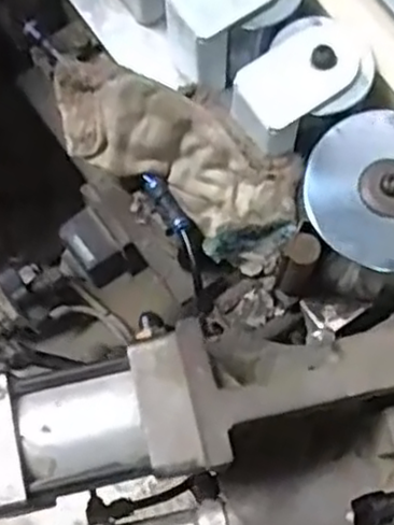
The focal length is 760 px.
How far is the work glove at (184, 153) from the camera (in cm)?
49.6
